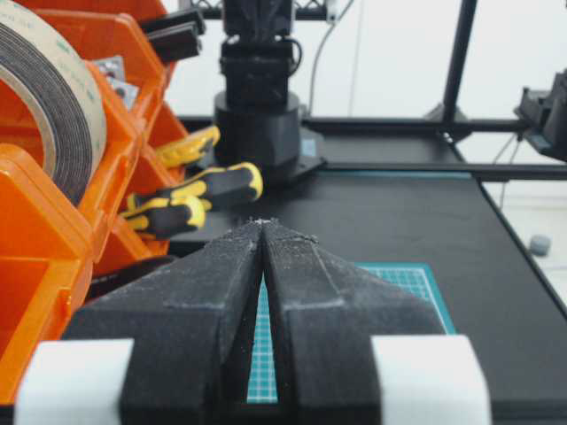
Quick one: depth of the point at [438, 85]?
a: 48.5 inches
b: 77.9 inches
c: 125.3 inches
b
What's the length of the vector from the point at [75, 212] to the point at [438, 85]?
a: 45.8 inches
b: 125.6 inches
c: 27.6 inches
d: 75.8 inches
d
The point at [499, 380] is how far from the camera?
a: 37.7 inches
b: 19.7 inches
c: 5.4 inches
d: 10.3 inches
b
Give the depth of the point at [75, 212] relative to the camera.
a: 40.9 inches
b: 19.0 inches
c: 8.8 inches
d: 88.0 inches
c
